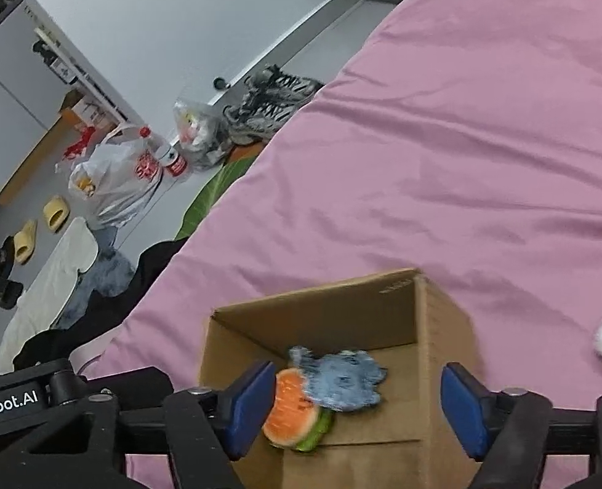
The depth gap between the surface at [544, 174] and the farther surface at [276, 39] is 114 centimetres.
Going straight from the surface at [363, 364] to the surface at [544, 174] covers 21 centimetres.
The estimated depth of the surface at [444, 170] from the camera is 38 centimetres.
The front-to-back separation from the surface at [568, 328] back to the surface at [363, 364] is 5 centimetres.
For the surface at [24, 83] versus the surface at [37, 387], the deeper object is the surface at [24, 83].
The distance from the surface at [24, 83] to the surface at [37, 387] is 247 centimetres.
